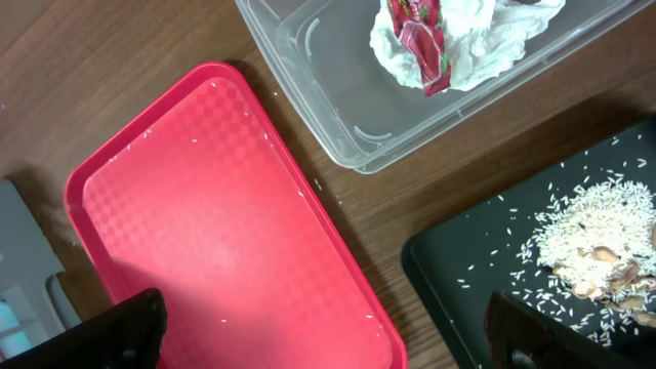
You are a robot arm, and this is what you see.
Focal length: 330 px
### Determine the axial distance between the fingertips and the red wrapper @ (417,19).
259 mm

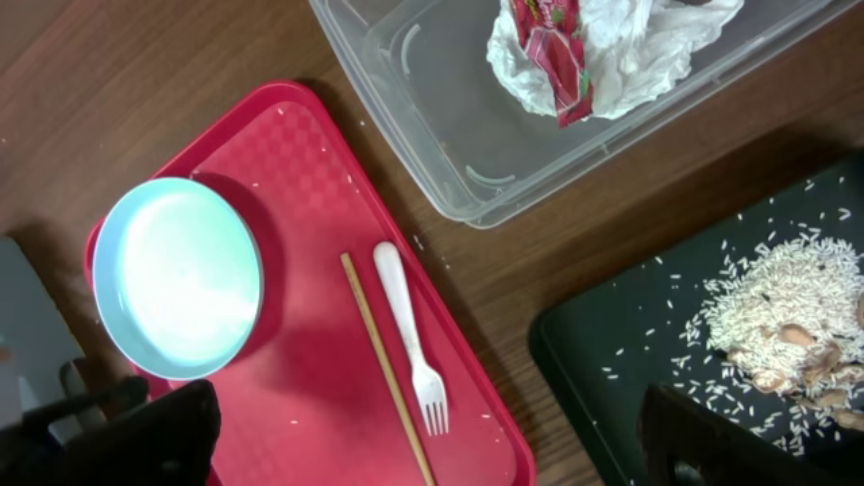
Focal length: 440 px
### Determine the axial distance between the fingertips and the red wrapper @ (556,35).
251 mm

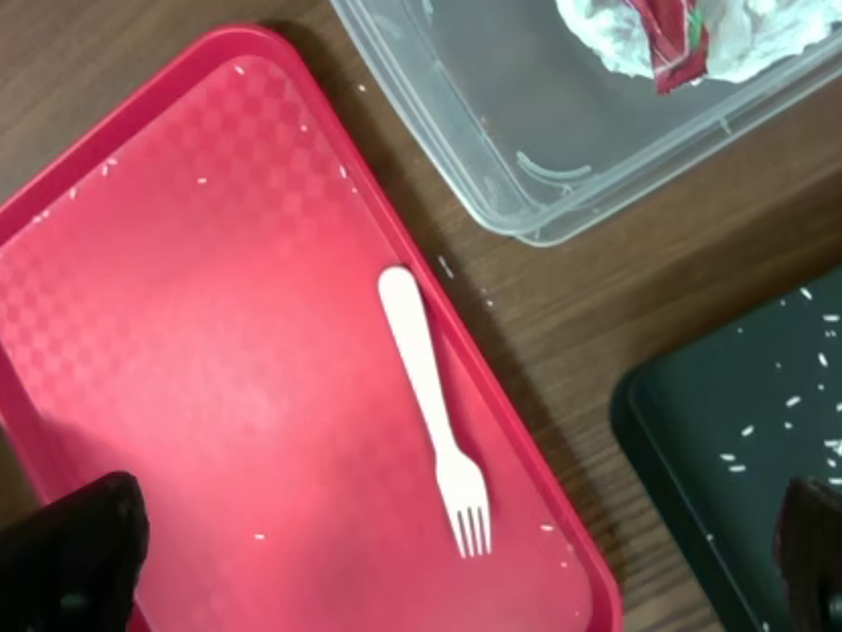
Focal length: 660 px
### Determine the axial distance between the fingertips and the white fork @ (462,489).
203 mm

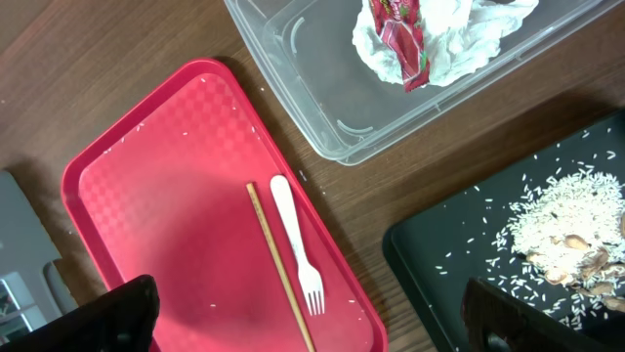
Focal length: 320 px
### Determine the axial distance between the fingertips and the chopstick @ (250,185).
262 mm

